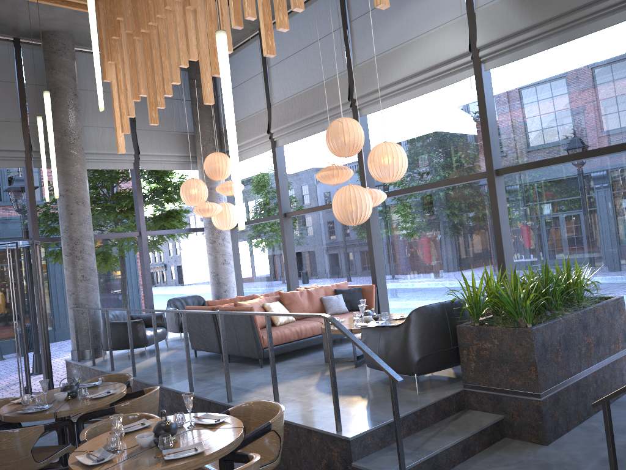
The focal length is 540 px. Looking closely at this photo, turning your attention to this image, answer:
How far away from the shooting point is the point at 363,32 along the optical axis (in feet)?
25.5

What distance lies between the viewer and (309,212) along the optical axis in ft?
29.6

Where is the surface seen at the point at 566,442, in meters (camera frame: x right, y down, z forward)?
(1.96, 1.60, 4.19)

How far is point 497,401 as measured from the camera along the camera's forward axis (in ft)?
14.6

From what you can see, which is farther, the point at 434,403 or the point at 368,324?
the point at 368,324

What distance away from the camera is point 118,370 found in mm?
7393

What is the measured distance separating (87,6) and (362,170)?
4.65m

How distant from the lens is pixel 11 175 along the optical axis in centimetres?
1648

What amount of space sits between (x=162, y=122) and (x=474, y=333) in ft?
25.9

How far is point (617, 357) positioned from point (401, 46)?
15.1 feet

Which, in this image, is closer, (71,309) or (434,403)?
(434,403)

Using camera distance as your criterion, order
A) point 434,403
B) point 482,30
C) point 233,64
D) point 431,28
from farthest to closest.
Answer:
1. point 233,64
2. point 431,28
3. point 482,30
4. point 434,403

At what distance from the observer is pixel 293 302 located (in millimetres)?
7535

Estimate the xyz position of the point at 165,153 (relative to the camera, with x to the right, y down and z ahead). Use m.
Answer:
(-2.83, -1.55, 10.39)

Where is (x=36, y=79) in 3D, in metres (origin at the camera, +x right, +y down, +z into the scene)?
(-4.63, -2.60, 9.10)

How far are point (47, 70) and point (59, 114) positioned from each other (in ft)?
2.46

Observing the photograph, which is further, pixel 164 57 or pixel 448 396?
pixel 164 57

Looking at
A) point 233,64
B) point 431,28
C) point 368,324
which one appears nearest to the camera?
point 368,324

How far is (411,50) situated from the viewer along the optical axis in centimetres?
714

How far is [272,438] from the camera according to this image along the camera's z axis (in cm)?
402

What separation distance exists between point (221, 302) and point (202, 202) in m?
2.34

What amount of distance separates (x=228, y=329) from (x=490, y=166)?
12.4 feet

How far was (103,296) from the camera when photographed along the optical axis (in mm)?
17843
